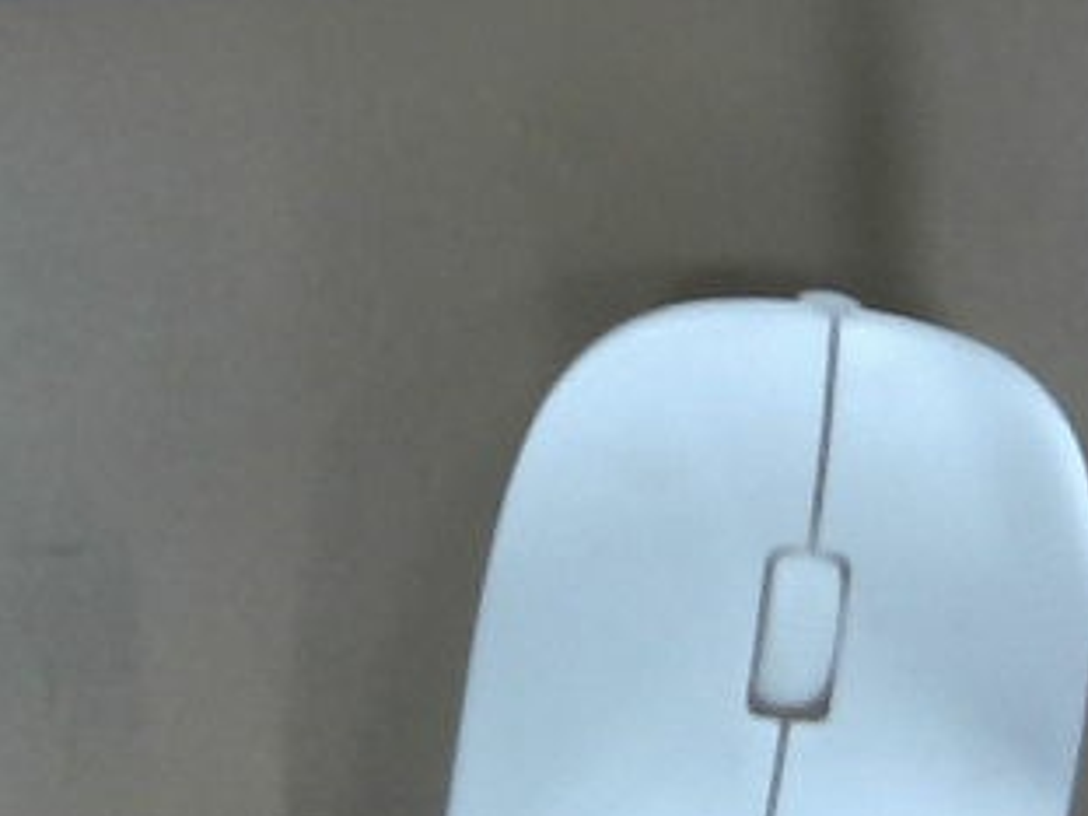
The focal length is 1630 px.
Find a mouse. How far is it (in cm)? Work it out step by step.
Pixel: (774, 712)
Edge pixels: (468, 682), (1074, 767)
Size in the image = √((1074 − 468)² + (767 − 682)²) = 612 px
Real size ≈ 5.7 cm
Depth = focal length × real size ÷ size in the image = 1630 × 5.7 ÷ 612 = 15.2 cm
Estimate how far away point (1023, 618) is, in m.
0.15
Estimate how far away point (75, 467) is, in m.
0.16
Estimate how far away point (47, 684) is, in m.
0.17
